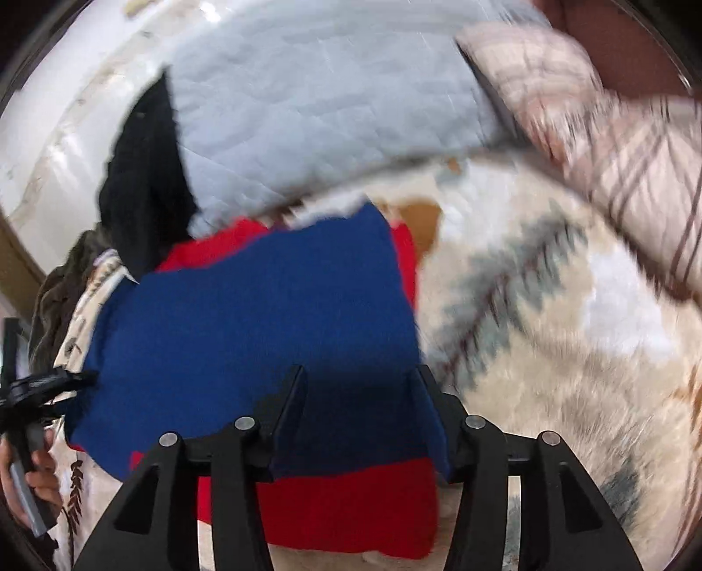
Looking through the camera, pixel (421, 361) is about 13.3 cm away.
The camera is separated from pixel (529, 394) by 10.5 cm.
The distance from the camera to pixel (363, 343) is 14.4 cm.
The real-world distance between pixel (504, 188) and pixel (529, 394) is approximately 18.4 cm.
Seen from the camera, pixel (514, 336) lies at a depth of 12.6 cm.
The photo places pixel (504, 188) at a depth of 20.4 cm.
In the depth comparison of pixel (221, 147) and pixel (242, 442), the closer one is pixel (242, 442).
